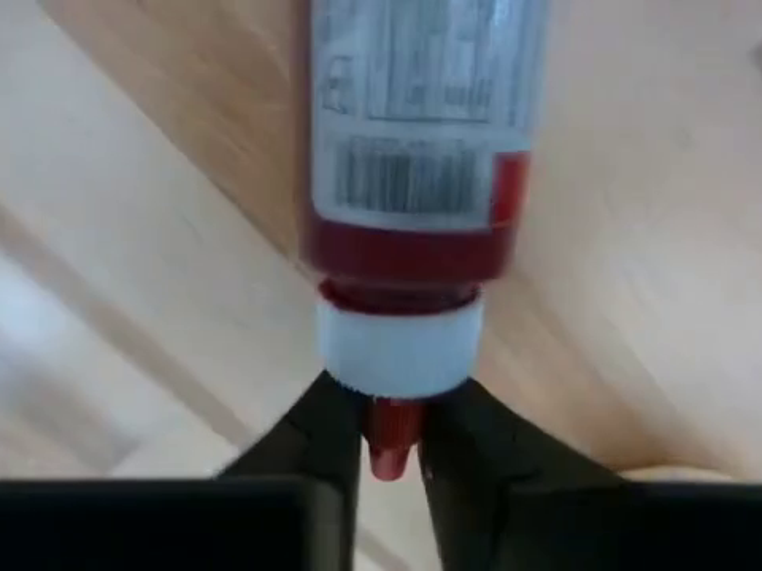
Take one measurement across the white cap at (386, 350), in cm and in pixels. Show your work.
Real size ~ 2.7 cm
Edges: (319, 351), (477, 349)
Size in the image = sqrt((477 - 319)**2 + (351 - 349)**2) = 158 px
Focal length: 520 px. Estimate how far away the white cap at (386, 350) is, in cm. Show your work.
Distance from the camera = focal length * real size / size in the image = 520 * 2.7 / 158 = 8.9 cm
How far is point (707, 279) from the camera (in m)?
0.11
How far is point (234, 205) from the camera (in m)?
0.10
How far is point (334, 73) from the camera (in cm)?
7.2
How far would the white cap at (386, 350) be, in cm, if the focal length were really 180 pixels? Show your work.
Distance from the camera = focal length * real size / size in the image = 180 * 2.7 / 158 = 3.1 cm
